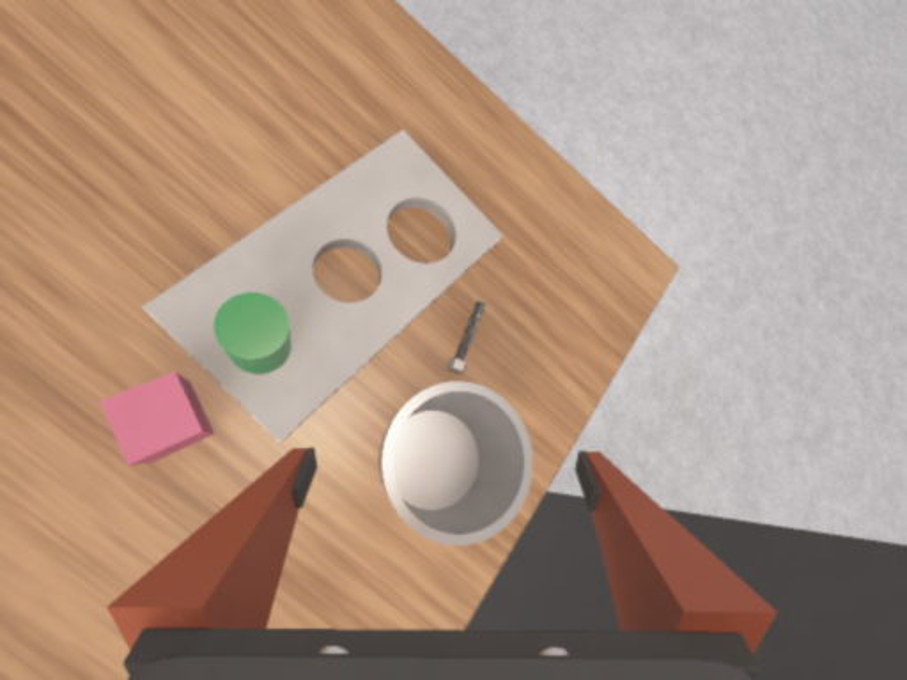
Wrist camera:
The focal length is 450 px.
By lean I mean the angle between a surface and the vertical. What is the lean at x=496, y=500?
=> 5°
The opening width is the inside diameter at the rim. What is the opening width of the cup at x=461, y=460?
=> 56 mm
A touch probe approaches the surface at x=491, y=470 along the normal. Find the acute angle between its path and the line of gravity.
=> 83°
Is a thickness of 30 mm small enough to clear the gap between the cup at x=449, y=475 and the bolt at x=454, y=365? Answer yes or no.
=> No
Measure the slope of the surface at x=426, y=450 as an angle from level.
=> 0°
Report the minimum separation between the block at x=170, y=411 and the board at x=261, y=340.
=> 8 mm
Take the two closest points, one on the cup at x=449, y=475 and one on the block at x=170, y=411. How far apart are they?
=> 70 mm
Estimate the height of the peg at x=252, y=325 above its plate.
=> 35 mm
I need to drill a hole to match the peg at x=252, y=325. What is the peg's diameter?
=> 27 mm
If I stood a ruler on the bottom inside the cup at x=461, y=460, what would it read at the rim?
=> 43 mm
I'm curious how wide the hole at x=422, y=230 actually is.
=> 39 mm
